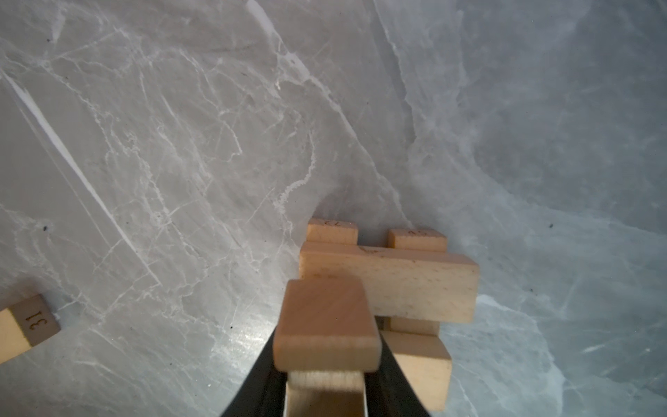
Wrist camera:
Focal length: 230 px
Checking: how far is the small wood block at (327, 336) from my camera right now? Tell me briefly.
About 64 mm.
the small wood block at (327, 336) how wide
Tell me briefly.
Around 29 mm across.
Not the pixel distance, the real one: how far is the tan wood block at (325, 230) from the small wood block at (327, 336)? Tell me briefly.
Just about 53 mm.
